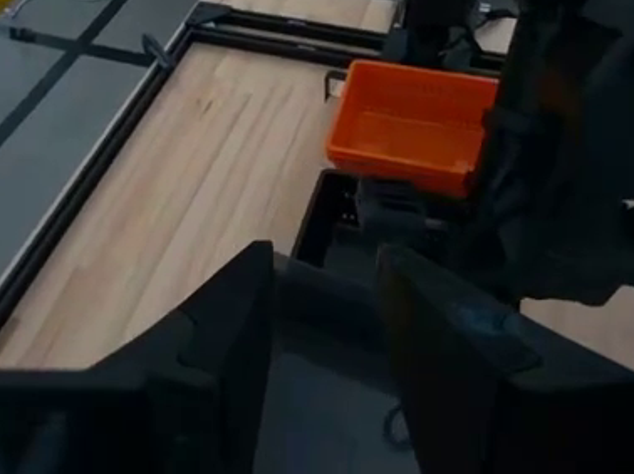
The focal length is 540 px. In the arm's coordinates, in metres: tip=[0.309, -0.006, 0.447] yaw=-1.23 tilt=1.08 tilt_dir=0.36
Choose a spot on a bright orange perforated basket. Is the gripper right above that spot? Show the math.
Bright orange perforated basket: pixel (410, 128)
Spot straight below the gripper: below the picture
Gap right in the picture: about 0.101 m
Gap up in the picture: about 0.324 m
Picture right, in the arm's axes = (cos(yaw), sin(yaw)) = (cos(-1.23), sin(-1.23)) = (0.334, -0.942)
Picture up, in the arm's axes = (-sin(yaw), cos(yaw)) = (0.942, 0.334)
Move = gap right * picture right + gap up * picture up = 0.101 * (0.334, -0.942) + 0.324 * (0.942, 0.334) = (0.339, 0.013) m
Goal = tip + move = (0.309, -0.006) + (0.339, 0.013) = (0.648, 0.007) m
Length of the move = sqrt(0.339^2 + 0.013^2) = 0.339 m
Lined up (within 0.02 m)? 0.339 >= 0.02, so no
